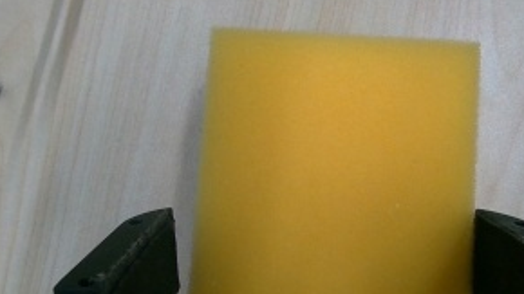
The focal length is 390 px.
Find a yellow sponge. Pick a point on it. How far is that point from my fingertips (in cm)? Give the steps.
Where the fingertips would meet: at (320, 233), depth ~ 11.4 cm
Yellow sponge: at (331, 293), depth ~ 9.1 cm
Forward = object depth - fingertip depth = 9.1 - 11.4 = -2.3 cm
Right of the fingertips ~ 0.1 cm
Down from the fingertips ~ 1.2 cm
Total distance = sqrt(forward**2 + right**2 + down**2) = sqrt((-2.3)**2 + 0.1**2 + 1.2**2) = 2.6 cm
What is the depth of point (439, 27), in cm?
13.6
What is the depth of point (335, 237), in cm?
8.4
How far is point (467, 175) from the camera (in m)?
0.086
